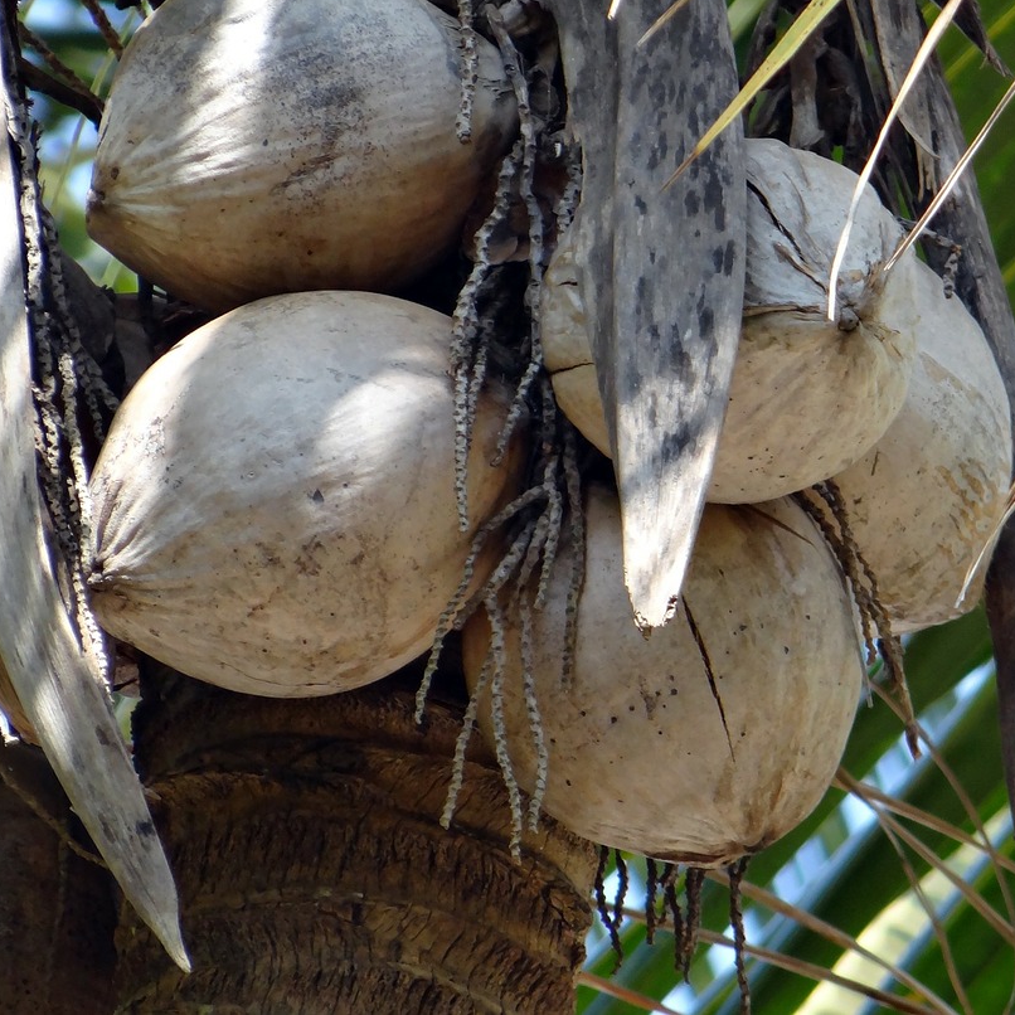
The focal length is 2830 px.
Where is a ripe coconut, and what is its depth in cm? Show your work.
Location: (290, 496)
Opposite edges: (151, 654), (445, 316)
Size in pixels = √((445 - 151)² + (654 - 316)²) = 448 px
Actual size ≈ 21.2 cm
Depth = focal length × actual size / size in pixels = 2830 × 21.2 / 448 = 133.9 cm
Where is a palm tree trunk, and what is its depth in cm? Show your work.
Location: (346, 864)
Opposite edges: (153, 802), (582, 935)
Size in pixels = √((582 - 153)² + (935 - 802)²) = 449 px
Actual size ≈ 22.5 cm
Depth = focal length × actual size / size in pixels = 2830 × 22.5 / 449 = 141.8 cm
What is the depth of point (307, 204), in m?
1.395
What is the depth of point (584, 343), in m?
1.334
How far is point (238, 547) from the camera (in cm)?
132.8
